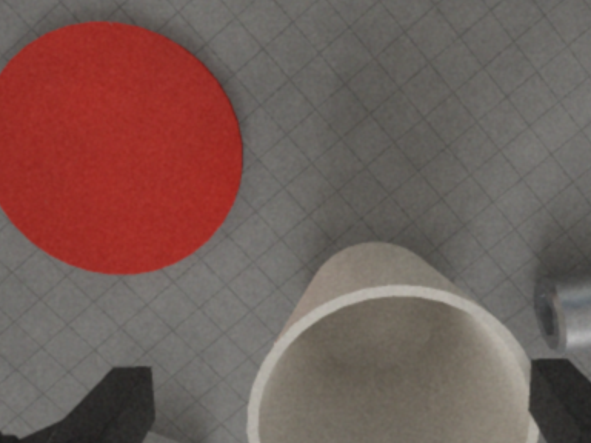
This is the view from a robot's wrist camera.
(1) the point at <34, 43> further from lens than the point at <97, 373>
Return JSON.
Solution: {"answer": false}
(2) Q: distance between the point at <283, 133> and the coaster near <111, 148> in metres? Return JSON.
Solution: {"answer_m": 0.066}
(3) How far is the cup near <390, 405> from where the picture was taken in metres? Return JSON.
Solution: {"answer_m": 0.215}
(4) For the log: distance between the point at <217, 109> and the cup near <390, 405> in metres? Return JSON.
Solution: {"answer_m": 0.132}
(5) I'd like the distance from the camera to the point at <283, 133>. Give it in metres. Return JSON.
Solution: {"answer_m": 0.216}
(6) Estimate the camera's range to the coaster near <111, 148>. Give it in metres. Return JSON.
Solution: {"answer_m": 0.218}
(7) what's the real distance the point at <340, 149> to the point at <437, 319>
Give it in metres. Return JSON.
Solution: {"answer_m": 0.081}
